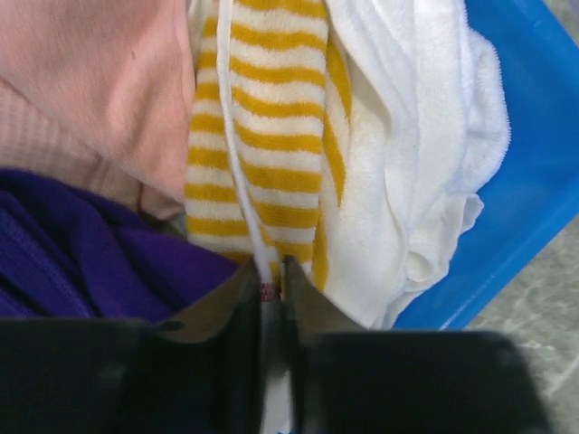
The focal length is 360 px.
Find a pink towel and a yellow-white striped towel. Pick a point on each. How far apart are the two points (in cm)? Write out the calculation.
Pink towel: pixel (99, 67), depth ≈ 13.0 cm
Yellow-white striped towel: pixel (270, 127), depth ≈ 15.1 cm
Offset across the image ≈ 6.4 cm
Depth offset = 15.1 − 13.0 = 2.1 cm
Total distance = √(offset across the image² + depth offset²) = √(6.4² + 2.1²) = 6.7 cm
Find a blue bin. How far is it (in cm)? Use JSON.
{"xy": [531, 198], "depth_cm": 22.1}
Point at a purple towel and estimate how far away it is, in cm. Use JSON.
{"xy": [81, 257], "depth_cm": 14.1}
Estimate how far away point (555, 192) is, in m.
0.210
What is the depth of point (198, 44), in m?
0.167
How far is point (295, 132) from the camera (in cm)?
15.1
